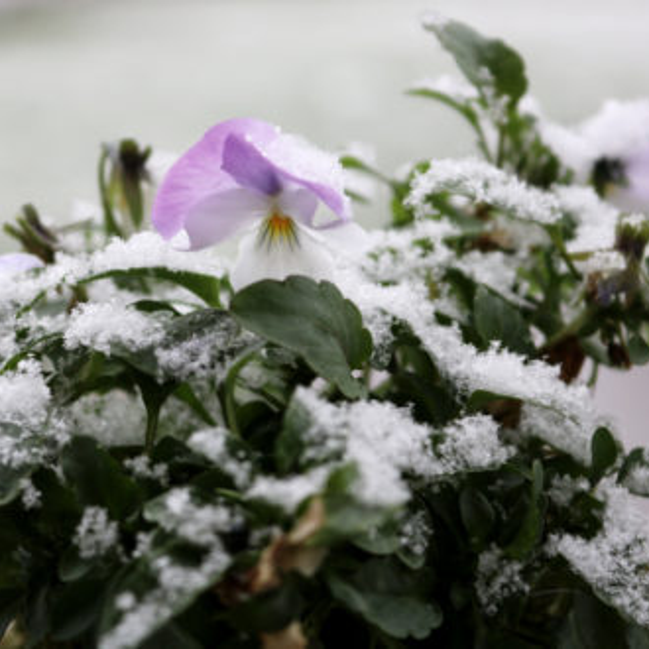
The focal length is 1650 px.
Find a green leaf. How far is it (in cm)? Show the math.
Position in the image: (170, 276)
Opposite edges: (85, 278), (217, 288)
Size in pixels = sqrt((217 - 85)^2 + (288 - 278)^2) = 132 px
Physical size ≈ 2.8 cm
Depth = focal length * physical size / size in pixels = 1650 * 2.8 / 132 = 35.0 cm
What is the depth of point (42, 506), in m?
0.322
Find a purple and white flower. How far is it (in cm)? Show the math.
Position in the image: (258, 201)
Opposite edges: (166, 176), (362, 233)
Size in pixels = sqrt((362 - 166)^2 + (233 - 176)^2) = 204 px
Physical size ≈ 4.2 cm
Depth = focal length * physical size / size in pixels = 1650 * 4.2 / 204 = 34.0 cm
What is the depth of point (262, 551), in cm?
28.9
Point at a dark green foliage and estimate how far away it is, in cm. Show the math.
Position in the image: (309, 325)
Opposite edges: (246, 288), (364, 362)
Size in pixels = sqrt((364 - 246)^2 + (362 - 288)^2) = 139 px
Physical size ≈ 2.7 cm
Depth = focal length * physical size / size in pixels = 1650 * 2.7 / 139 = 32.1 cm
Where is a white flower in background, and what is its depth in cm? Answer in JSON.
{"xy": [636, 158], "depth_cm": 42.0}
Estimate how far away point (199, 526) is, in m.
0.291
